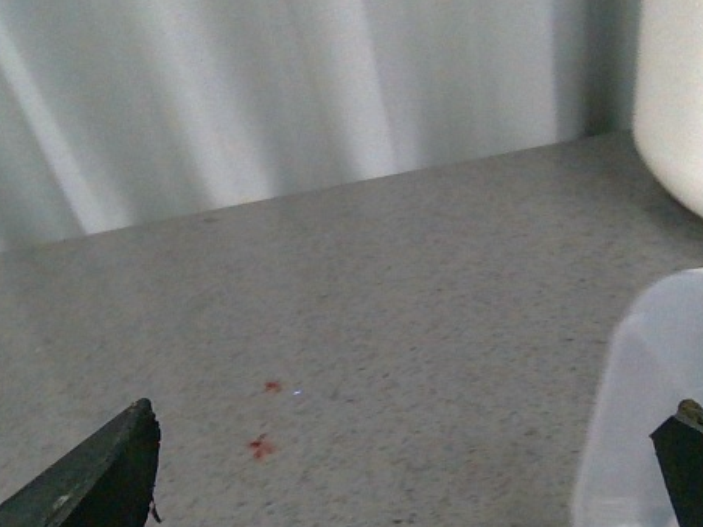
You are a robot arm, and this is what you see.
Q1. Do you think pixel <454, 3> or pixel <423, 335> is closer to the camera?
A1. pixel <423, 335>

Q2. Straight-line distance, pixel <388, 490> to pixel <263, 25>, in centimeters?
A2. roughly 42.3 cm

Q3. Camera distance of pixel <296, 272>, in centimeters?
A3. roughly 47.6 cm

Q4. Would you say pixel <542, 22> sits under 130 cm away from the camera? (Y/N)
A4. Y

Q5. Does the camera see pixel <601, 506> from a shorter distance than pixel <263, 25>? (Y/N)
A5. Y

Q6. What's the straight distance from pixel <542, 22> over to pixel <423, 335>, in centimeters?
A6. roughly 32.6 cm

